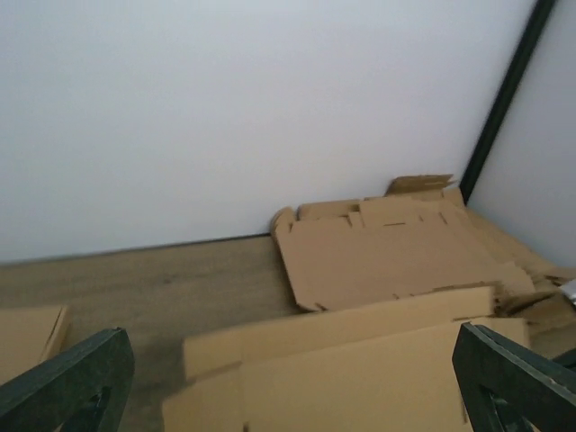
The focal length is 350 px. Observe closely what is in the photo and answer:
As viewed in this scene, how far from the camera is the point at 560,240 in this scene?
75.2cm

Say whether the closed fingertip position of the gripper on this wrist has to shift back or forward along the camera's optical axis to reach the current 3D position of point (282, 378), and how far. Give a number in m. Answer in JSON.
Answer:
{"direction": "forward", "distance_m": 0.164}

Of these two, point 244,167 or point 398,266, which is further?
point 244,167

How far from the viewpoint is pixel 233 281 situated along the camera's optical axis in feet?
1.96

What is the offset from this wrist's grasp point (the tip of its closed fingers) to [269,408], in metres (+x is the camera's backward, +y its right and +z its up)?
(-0.157, -0.017, -0.101)

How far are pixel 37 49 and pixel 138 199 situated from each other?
256 mm

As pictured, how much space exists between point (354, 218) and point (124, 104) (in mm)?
474

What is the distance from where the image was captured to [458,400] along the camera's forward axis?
0.30 meters

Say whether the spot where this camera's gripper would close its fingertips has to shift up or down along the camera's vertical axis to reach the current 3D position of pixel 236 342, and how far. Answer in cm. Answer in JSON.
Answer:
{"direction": "down", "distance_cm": 5.5}

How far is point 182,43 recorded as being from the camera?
0.52 meters

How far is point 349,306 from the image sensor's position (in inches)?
21.01

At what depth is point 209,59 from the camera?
546mm

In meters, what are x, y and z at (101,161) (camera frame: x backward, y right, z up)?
(-0.562, -0.306, 0.092)

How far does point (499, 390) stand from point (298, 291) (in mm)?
483

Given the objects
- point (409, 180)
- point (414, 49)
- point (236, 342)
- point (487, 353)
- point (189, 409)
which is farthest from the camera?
point (409, 180)

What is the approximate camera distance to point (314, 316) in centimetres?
27.5

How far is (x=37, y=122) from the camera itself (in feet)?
1.64

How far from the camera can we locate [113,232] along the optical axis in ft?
2.08

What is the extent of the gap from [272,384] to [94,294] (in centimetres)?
39.4

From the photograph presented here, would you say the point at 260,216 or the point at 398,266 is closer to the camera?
the point at 398,266

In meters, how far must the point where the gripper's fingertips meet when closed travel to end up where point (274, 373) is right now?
0.18

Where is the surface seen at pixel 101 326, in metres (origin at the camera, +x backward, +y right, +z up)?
(-0.482, -0.262, -0.148)

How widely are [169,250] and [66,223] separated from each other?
6.88 inches

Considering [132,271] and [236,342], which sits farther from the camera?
[132,271]

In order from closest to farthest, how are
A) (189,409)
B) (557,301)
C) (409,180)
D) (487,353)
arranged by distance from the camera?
(487,353)
(189,409)
(557,301)
(409,180)

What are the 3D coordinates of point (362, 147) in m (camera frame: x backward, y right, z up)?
(-0.754, 0.151, 0.154)

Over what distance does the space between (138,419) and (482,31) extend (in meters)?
0.89
